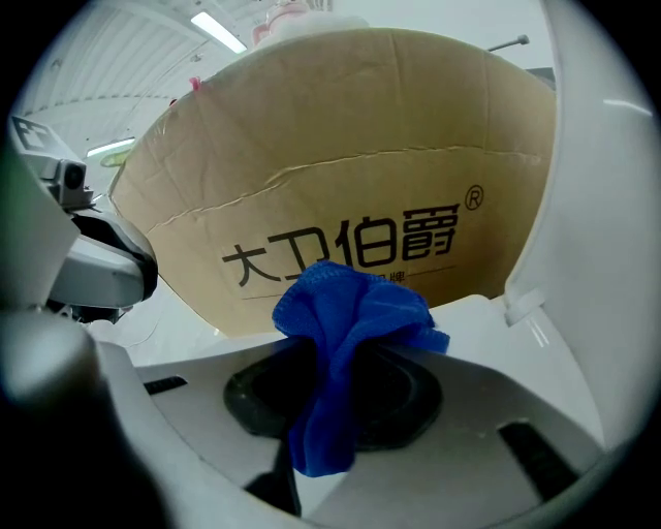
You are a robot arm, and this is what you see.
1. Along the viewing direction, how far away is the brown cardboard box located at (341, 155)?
roughly 139 mm
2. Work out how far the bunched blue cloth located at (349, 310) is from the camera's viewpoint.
roughly 98 mm
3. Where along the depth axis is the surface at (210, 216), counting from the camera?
roughly 174 mm
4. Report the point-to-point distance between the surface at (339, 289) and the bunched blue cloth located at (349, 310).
roughly 15 mm
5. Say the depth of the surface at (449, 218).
roughly 174 mm
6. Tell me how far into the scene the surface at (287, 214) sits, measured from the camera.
roughly 177 mm
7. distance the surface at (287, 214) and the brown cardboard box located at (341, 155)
roughly 88 mm
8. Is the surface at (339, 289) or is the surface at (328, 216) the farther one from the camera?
the surface at (328, 216)
